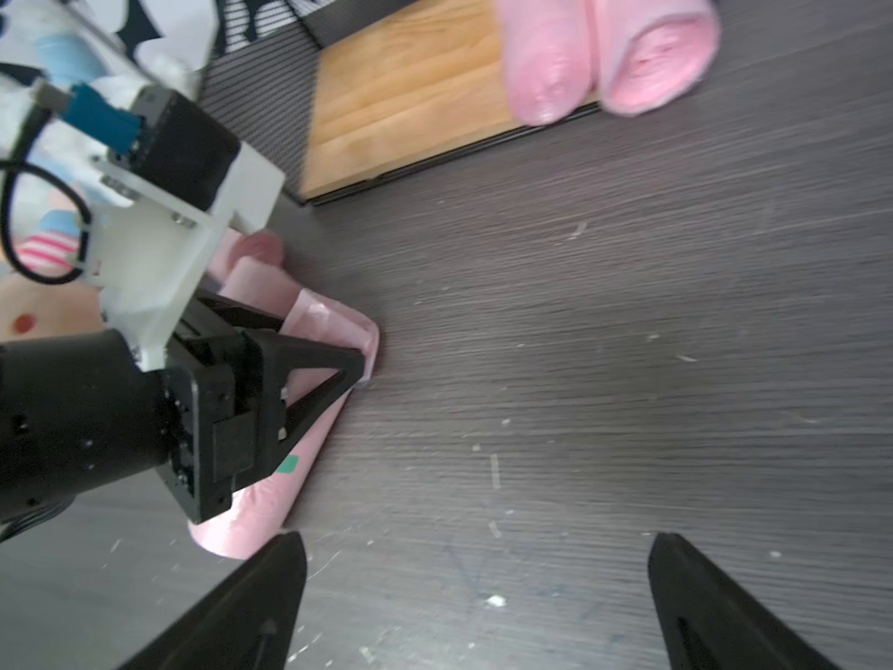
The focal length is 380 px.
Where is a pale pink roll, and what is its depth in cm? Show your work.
Pixel: (657, 38)
Endpoints: (598, 58), (713, 58)
Size in pixels = 713 - 598 = 115 px
True size ≈ 5.5 cm
Depth = focal length · true size / size in pixels = 380 · 5.5 / 115 = 18.2 cm
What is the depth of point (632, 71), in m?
0.19
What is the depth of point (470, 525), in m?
0.20
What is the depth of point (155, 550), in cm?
28.2
